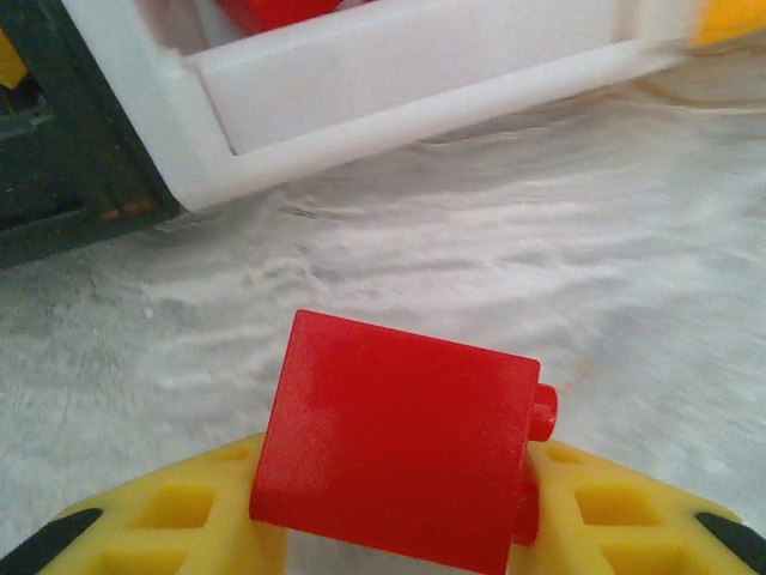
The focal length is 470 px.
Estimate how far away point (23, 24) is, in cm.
7.6
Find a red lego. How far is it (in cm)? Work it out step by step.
Pixel: (395, 448)
Opposite edges: (271, 413), (523, 469)
Apparent size = √((523 - 271)² + (469 - 413)²) = 258 px
Physical size ≈ 3.8 cm
Depth = focal length × physical size / apparent size = 470 × 3.8 / 258 = 6.9 cm
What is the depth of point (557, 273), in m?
0.127
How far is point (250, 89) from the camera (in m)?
0.089
